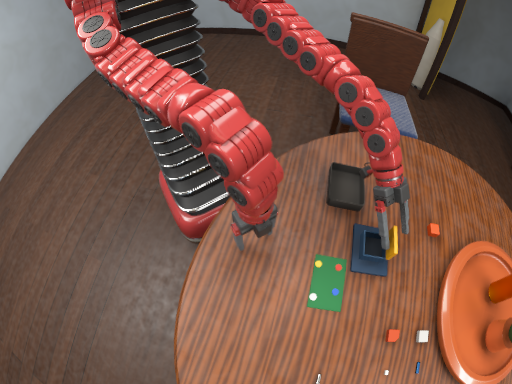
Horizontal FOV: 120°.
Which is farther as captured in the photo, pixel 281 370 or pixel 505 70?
pixel 505 70

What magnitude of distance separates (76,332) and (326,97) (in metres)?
2.74

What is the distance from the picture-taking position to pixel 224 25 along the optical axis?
3024 mm

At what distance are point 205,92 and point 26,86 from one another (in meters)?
3.13

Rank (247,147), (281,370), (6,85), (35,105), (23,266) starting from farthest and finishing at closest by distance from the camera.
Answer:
1. (35,105)
2. (6,85)
3. (23,266)
4. (281,370)
5. (247,147)

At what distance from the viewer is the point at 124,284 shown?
1227 mm

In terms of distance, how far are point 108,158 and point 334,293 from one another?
1.95 metres

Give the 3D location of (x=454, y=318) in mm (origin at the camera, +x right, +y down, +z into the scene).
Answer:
(514, 328, 425)

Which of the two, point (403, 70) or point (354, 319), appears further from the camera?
point (403, 70)

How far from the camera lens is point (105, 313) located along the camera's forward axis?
1.12m

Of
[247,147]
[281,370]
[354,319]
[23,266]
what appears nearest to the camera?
[247,147]

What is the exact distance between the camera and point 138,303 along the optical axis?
1.17m

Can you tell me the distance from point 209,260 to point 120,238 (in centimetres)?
113.6

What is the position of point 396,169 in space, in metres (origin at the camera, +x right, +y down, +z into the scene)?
(0.288, -0.046, 0.444)

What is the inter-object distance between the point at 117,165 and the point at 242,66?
1.71m

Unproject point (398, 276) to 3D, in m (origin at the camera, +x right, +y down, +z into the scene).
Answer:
(0.359, 0.213, 0.520)

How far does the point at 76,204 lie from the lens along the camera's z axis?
152.2 centimetres

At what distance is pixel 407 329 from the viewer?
17.47 inches

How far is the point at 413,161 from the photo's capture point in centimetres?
72.7

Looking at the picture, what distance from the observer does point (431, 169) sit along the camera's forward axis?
0.71 meters

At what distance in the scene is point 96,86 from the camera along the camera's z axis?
246.6cm

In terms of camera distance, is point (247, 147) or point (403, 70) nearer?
point (247, 147)

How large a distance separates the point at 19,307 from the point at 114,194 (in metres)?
1.20
